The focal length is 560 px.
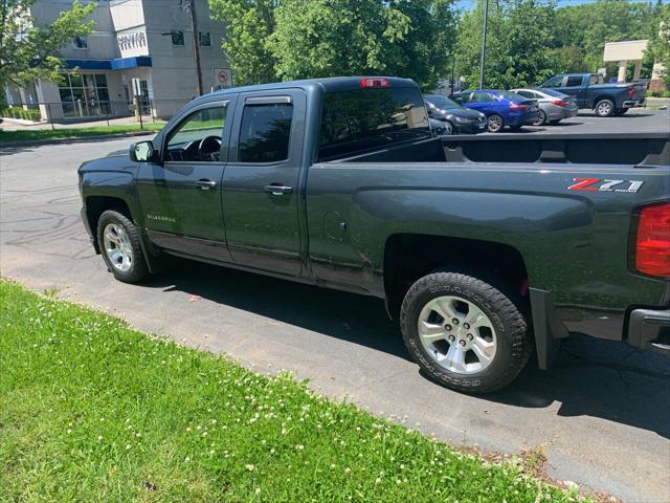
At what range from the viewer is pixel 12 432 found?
10.6ft

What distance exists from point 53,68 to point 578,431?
3167 centimetres

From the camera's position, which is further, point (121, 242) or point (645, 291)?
point (121, 242)

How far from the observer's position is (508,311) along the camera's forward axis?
3.25 meters

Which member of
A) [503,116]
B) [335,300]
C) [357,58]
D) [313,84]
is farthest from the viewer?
[357,58]

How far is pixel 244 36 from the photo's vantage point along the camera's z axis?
34.1 metres

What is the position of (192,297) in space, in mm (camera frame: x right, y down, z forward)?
(-1431, 456, 5586)

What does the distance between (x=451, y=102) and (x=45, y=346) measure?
1817 cm

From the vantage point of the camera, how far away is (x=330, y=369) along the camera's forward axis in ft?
13.1

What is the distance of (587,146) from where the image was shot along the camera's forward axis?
14.4ft

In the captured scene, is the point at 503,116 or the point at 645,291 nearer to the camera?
the point at 645,291

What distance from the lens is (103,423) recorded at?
10.6 ft

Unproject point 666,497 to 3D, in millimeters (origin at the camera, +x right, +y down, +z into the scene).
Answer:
(1580, 1171, 2660)

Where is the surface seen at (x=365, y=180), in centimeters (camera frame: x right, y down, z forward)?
(20, -46, 363)

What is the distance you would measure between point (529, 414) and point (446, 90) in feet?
197

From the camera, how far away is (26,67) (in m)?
26.7

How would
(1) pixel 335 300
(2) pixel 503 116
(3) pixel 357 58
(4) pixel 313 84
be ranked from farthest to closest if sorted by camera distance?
(3) pixel 357 58, (2) pixel 503 116, (1) pixel 335 300, (4) pixel 313 84

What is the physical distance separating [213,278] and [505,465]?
13.2ft

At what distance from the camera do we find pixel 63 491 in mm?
2762

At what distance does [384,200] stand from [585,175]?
47.3 inches

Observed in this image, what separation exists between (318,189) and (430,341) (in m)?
1.28

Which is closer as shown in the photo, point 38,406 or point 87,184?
point 38,406

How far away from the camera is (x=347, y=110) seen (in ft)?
14.2
